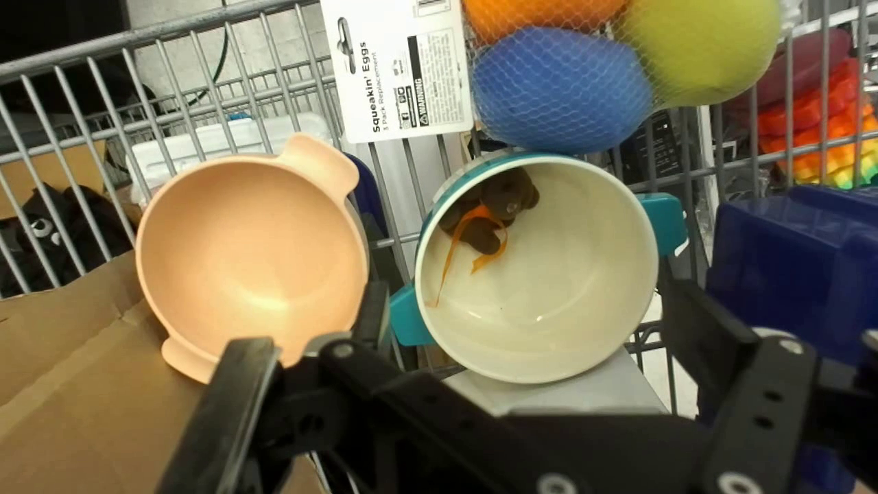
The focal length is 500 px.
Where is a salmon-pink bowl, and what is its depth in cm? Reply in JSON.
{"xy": [251, 248], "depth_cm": 30.8}
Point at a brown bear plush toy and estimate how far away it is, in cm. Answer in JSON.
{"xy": [507, 193], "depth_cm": 27.7}
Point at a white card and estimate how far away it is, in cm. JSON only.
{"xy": [398, 49], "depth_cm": 25.9}
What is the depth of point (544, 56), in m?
0.23
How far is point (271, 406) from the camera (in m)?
0.10
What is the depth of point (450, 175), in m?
0.31
